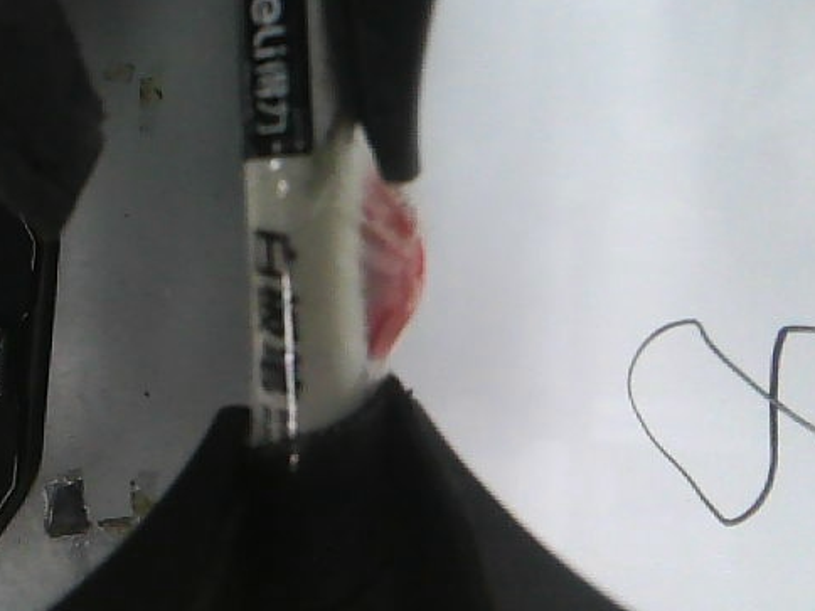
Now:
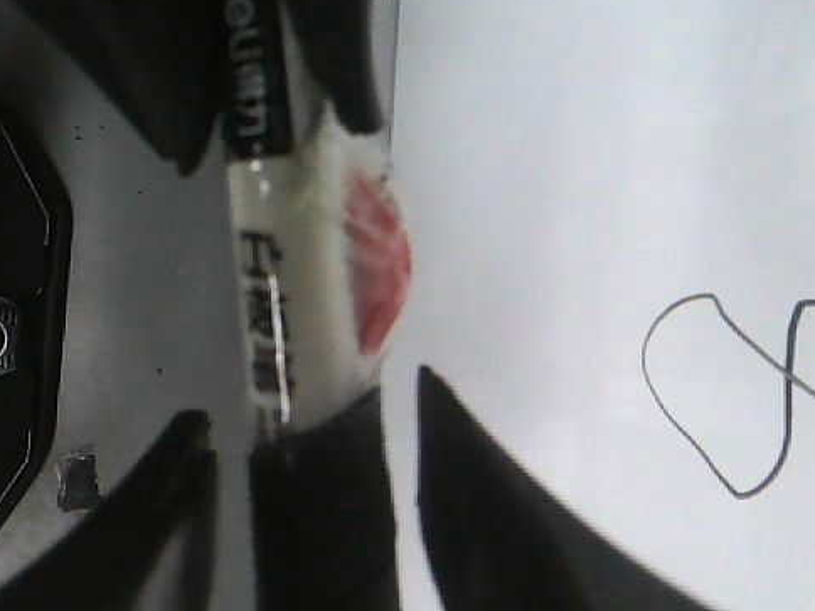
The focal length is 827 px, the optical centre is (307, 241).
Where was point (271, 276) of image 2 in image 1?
moved
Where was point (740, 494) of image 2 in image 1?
[727, 520]
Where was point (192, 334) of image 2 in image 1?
[180, 356]
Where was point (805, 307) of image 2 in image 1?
[789, 333]
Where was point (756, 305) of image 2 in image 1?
[741, 331]
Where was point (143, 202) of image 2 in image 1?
[130, 224]
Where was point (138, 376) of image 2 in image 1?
[126, 399]
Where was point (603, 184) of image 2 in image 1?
[587, 210]
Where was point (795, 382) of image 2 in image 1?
[781, 409]
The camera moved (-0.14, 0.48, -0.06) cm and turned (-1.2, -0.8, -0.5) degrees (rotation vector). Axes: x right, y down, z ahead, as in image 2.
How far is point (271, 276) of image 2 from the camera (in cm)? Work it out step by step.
In image 1: it moved, so can't triangulate
Depth ≈ 10.8 cm
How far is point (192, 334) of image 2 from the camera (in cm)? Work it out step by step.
In image 1: (180, 356)
Lens distortion: small
Corrected for the turn = (180, 356) rotated by (1.2, 0.8, 0.5) degrees = (191, 337)
Shift in y = 337 - 334 = 3 px, too small to triangulate
Depth ≈ 107.8 cm
